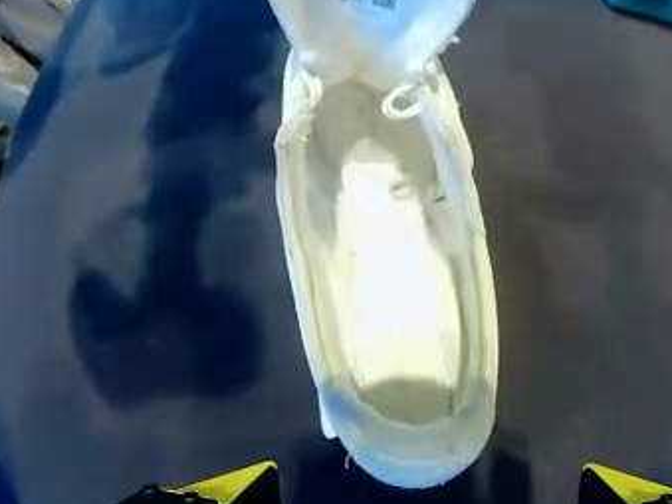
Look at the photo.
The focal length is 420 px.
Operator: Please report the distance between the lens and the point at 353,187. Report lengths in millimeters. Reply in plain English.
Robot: 237 millimeters.
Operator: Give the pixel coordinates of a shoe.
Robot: 383,229
